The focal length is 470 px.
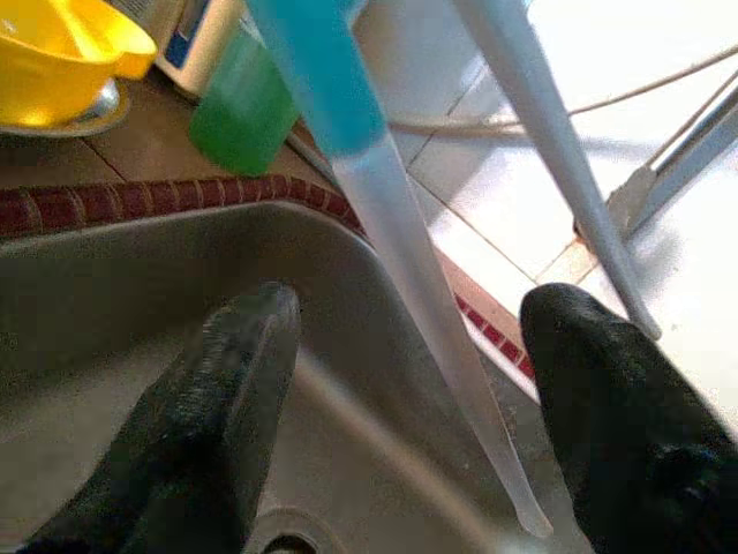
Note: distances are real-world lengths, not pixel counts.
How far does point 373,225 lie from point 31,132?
0.194 meters

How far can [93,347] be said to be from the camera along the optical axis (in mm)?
268

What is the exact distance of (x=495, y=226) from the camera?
0.429 meters

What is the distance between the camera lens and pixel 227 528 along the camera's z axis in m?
0.064

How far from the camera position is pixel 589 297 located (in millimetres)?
91

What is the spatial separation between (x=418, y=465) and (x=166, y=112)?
343 millimetres

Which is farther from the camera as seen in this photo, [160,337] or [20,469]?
[160,337]

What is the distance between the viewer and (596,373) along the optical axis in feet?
0.232

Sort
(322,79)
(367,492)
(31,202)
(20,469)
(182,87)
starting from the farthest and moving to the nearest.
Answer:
(367,492), (182,87), (20,469), (31,202), (322,79)

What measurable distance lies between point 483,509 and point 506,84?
400 mm

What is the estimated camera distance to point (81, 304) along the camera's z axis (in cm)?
23.4

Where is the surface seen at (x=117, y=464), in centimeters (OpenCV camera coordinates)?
(-3.0, 2.4, 5.5)

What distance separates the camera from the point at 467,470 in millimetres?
395

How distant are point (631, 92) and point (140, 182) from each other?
1.172ft

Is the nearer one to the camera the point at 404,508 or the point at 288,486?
the point at 288,486

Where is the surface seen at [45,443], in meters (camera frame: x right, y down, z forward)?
(-0.182, 0.098, 0.260)

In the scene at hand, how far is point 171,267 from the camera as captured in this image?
28.1 cm

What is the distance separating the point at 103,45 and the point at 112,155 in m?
0.054

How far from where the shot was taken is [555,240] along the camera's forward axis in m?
0.412

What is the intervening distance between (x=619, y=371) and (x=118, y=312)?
26.8 cm

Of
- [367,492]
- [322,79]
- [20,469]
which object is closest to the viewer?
[322,79]

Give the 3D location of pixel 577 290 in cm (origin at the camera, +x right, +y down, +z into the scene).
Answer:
(4.4, 0.4, 9.6)

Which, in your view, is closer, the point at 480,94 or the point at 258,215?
the point at 258,215
